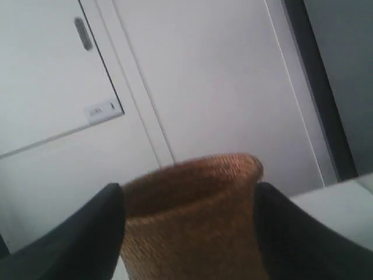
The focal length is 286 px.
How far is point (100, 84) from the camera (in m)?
1.20
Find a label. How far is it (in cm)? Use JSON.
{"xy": [101, 110], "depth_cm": 122.4}
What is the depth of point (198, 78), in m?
1.17
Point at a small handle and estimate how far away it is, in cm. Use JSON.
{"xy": [83, 34], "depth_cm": 116.6}
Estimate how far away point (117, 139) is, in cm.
125.1
